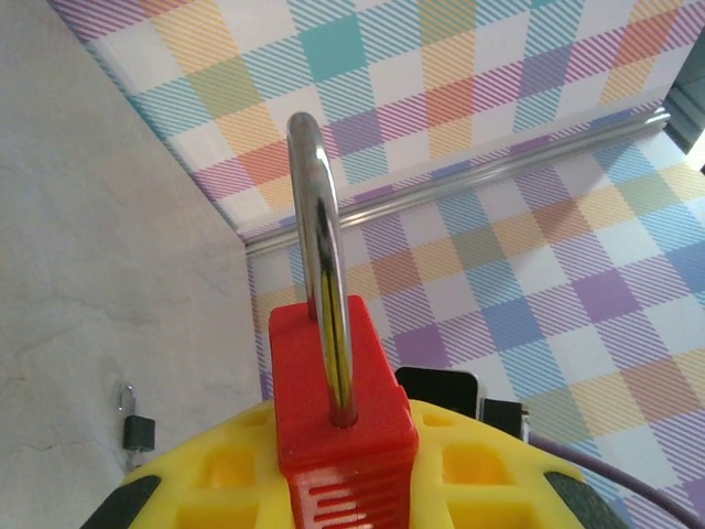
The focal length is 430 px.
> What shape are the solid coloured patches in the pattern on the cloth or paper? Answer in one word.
Square
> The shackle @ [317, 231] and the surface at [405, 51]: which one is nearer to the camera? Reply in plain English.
That's the shackle @ [317, 231].
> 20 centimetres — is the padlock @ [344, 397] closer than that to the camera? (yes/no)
yes
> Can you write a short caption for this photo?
A red padlock with a shiny metal shackle is held between yellow gripper jaws in front of a colourful checked surface.
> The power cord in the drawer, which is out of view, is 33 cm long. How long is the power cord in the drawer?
The power cord in the drawer is 33 cm long.
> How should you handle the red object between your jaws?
Grip its body firmly by the sides.
